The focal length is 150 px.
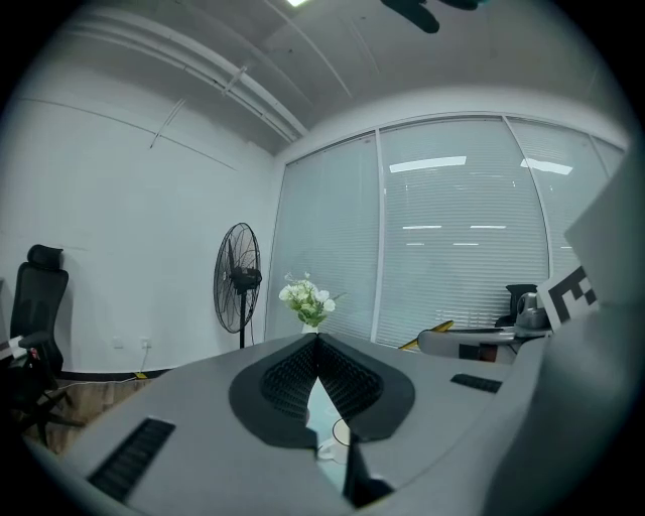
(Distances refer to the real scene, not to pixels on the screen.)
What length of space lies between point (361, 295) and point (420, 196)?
2.540ft

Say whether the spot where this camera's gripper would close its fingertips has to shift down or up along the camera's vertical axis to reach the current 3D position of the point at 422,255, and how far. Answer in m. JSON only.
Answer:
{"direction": "up", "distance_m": 0.069}

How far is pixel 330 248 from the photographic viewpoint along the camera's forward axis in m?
1.181

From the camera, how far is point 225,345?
4.377 ft

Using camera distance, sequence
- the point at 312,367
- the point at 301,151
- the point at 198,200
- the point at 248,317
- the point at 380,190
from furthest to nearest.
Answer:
the point at 301,151
the point at 198,200
the point at 380,190
the point at 248,317
the point at 312,367

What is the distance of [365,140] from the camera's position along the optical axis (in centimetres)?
112.4

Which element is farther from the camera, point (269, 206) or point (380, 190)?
point (269, 206)

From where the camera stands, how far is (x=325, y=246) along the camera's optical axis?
3.970ft

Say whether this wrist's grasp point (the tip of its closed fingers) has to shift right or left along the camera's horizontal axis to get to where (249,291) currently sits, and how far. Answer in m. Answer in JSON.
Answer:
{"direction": "left", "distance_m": 0.569}

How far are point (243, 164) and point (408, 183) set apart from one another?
67.57 inches

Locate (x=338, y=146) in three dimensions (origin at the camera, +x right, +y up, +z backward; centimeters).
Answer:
(16.3, 108.9, -128.3)

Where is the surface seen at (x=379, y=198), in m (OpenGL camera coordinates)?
(0.413, 0.429, -1.003)

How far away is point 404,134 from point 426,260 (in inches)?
40.03

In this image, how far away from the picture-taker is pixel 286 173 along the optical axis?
1.646m

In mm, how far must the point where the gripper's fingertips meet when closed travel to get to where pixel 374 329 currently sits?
945

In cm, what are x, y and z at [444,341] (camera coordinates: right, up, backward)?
(11.5, -7.7, -10.8)

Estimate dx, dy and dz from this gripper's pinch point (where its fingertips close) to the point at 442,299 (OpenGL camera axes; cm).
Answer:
(68.2, -18.4, -60.3)

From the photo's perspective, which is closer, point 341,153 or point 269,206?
point 341,153

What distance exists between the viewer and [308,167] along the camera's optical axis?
4.772 ft

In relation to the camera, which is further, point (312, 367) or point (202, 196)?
point (202, 196)

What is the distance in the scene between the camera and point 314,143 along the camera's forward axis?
1.445m

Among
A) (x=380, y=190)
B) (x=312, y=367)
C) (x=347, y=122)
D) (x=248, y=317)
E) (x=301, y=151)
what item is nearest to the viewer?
(x=312, y=367)

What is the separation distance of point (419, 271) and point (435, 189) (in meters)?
0.541

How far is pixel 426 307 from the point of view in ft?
2.486

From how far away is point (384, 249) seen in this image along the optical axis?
943 millimetres

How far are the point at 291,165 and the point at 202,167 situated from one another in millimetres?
975

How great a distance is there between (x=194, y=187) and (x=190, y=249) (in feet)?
1.894
